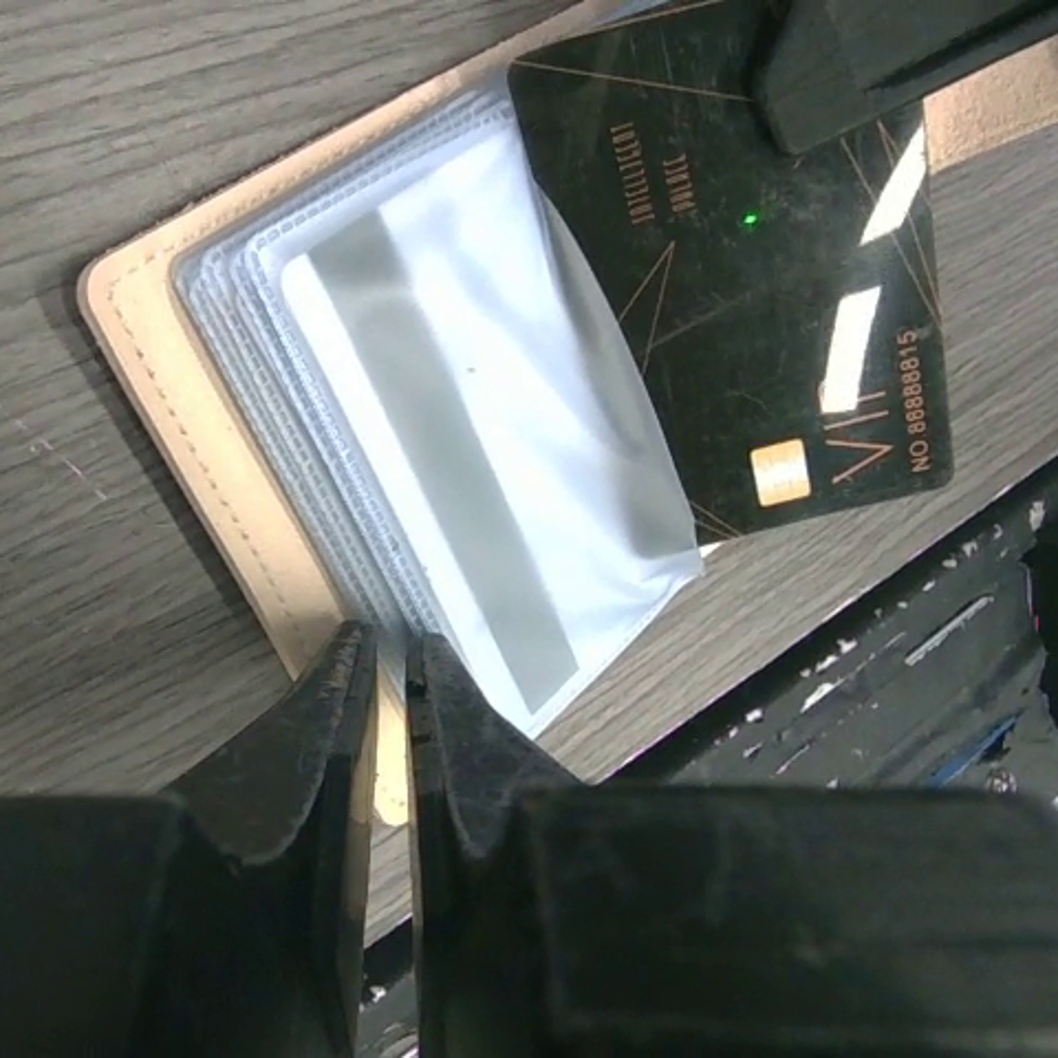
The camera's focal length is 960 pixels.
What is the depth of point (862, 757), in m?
0.24
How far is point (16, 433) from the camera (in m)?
0.12
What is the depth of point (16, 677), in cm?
13.1
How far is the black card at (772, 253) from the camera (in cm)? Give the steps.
Real size: about 4.6 cm
Opposite edges: (608, 297), (928, 213)
Size in the image = sqrt((928 - 608)^2 + (297 - 213)^2) = 331 px
Distance from the camera = focal length * real size / size in the image = 960 * 4.6 / 331 = 13.3 cm
